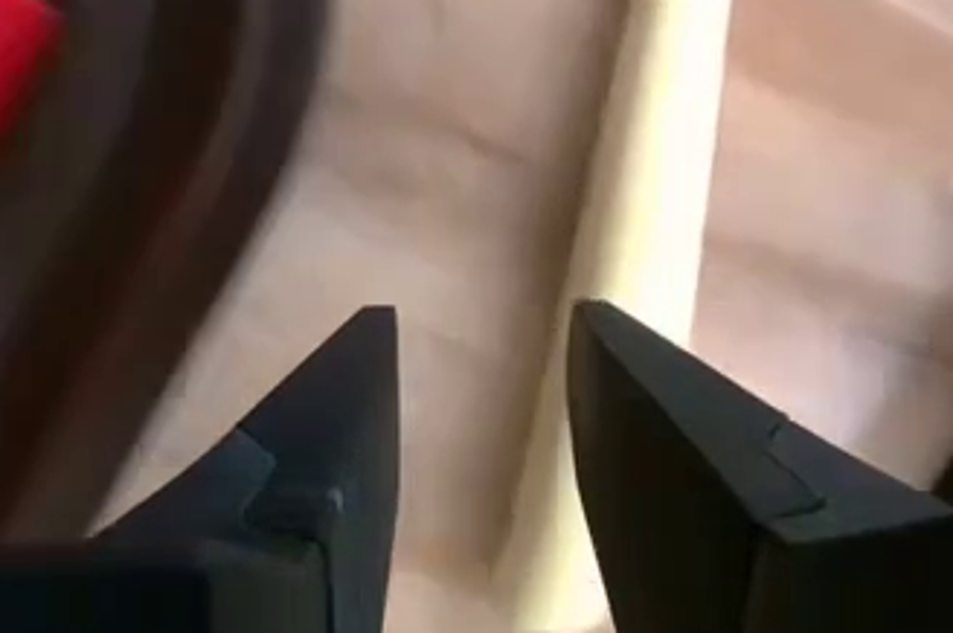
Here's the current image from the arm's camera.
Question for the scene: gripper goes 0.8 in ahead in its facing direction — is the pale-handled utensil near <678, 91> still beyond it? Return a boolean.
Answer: true
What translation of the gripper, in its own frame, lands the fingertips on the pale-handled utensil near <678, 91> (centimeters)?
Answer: 3.1 cm to the right, 2.1 cm up, 3.3 cm forward
